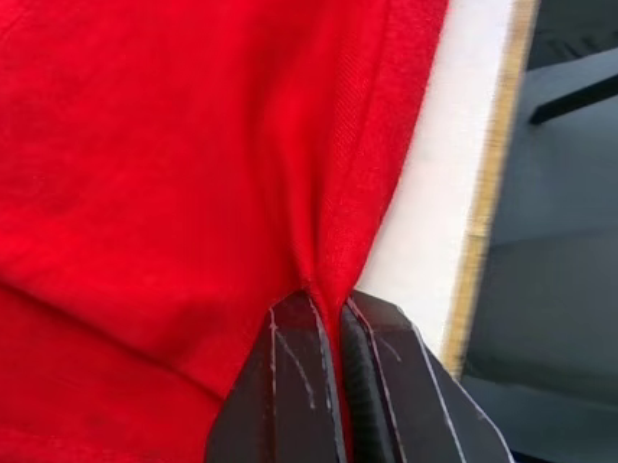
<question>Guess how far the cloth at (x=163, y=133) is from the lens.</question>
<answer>about 11.5 cm</answer>
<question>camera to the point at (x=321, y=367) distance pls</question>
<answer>about 6.9 cm</answer>
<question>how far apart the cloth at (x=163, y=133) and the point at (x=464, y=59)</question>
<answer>about 7.6 cm</answer>
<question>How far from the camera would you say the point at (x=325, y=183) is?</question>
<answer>about 10.0 cm</answer>
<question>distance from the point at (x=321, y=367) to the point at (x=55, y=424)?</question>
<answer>about 5.0 cm</answer>
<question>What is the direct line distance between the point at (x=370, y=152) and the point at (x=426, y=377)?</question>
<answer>about 4.7 cm</answer>
